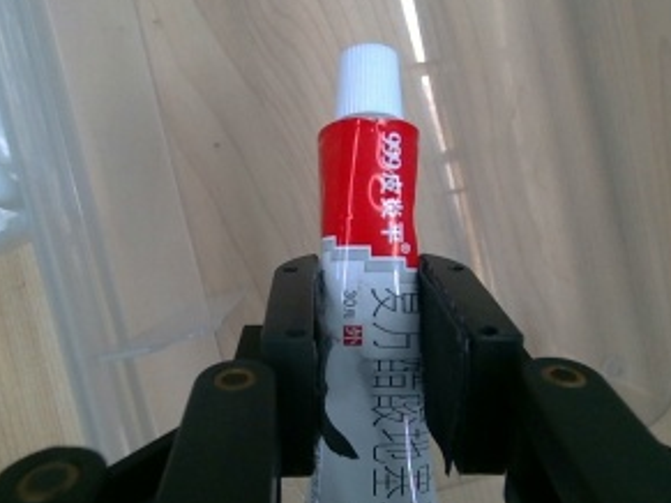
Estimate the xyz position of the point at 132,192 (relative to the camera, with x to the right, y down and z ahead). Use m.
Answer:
(-0.072, -0.021, 0.176)

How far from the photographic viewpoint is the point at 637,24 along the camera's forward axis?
0.633 feet

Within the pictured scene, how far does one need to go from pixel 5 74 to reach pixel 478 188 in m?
0.172

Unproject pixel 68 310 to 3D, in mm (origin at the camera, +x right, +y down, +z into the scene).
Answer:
(-95, 21, 175)

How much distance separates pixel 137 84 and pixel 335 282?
4.81 inches

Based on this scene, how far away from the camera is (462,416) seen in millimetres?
77

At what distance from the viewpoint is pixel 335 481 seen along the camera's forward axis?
0.090m

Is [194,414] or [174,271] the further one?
[174,271]

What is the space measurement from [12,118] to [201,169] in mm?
67

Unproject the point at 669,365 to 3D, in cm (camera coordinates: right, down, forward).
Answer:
(13.2, 4.5, 19.8)

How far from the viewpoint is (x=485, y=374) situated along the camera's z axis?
0.076 m

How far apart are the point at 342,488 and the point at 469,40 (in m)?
0.162

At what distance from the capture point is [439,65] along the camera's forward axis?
0.611ft

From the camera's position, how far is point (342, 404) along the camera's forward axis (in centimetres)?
9.2

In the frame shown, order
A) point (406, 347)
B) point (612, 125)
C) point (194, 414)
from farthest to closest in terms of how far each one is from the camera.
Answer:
point (612, 125)
point (406, 347)
point (194, 414)

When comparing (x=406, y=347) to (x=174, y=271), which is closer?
(x=406, y=347)

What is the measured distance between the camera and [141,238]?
0.177 metres

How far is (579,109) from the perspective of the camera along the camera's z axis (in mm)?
192

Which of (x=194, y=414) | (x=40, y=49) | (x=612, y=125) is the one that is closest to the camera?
(x=194, y=414)

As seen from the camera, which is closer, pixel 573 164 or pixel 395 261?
pixel 395 261

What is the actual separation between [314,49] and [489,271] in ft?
0.341

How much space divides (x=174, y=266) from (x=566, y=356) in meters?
0.152

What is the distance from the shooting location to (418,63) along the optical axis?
185 mm
